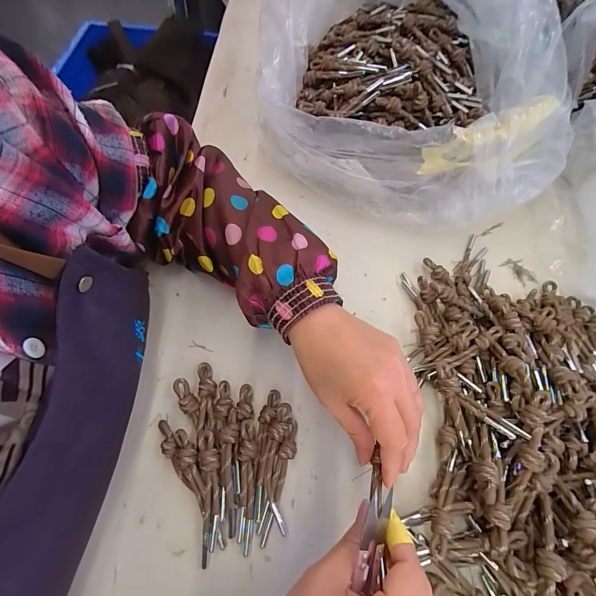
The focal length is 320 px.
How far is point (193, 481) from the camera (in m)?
0.24
